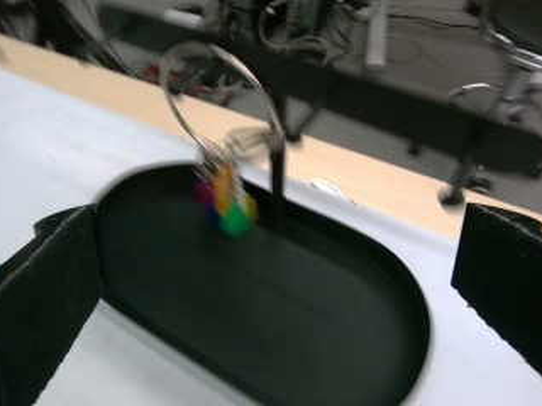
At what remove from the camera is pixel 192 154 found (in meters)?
0.395

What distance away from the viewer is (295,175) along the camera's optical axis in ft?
1.350

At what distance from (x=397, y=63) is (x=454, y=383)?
61.90 inches

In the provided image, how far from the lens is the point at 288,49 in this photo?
163.5 cm

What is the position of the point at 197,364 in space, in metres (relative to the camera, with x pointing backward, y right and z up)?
(-0.277, -0.057, -0.124)

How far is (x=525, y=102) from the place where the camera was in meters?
1.231

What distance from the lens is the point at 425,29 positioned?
69.68 inches

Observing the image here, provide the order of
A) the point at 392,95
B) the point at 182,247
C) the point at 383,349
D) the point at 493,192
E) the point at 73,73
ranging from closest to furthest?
the point at 392,95, the point at 383,349, the point at 182,247, the point at 73,73, the point at 493,192

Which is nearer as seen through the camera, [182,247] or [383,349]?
[383,349]

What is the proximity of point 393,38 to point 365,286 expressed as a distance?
1.702 metres

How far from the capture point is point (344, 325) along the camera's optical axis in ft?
0.982

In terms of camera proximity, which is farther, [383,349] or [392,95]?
[383,349]

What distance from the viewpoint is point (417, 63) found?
5.301 ft

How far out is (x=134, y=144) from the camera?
406mm

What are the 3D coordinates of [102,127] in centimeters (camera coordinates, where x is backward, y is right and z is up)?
(-42.2, -20.1, 9.0)

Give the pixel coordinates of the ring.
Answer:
(219, 93)

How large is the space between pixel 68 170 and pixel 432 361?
1.276ft

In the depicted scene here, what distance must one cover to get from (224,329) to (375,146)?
1.166 meters
